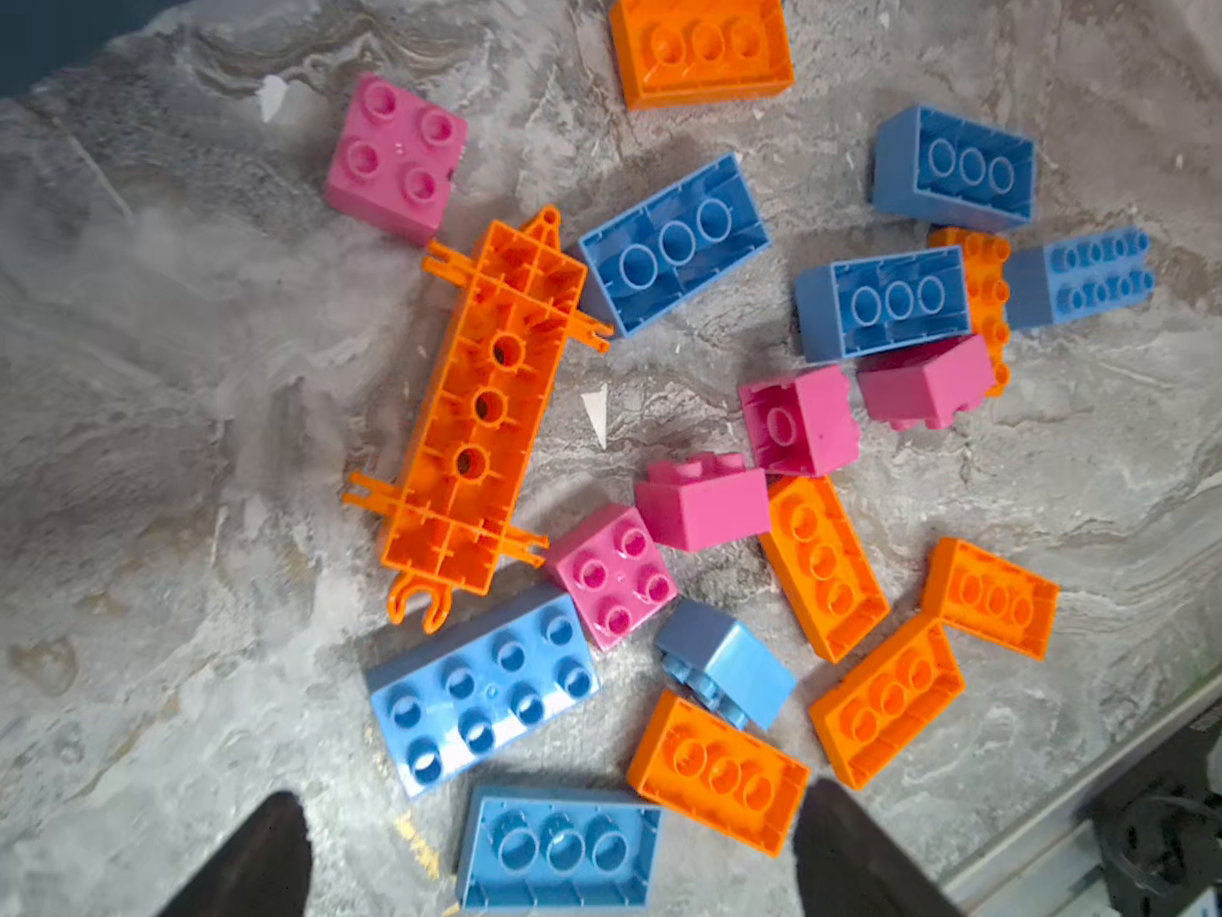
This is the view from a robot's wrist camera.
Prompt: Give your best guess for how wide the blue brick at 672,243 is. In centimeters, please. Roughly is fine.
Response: 3 cm

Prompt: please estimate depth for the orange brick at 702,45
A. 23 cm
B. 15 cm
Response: A

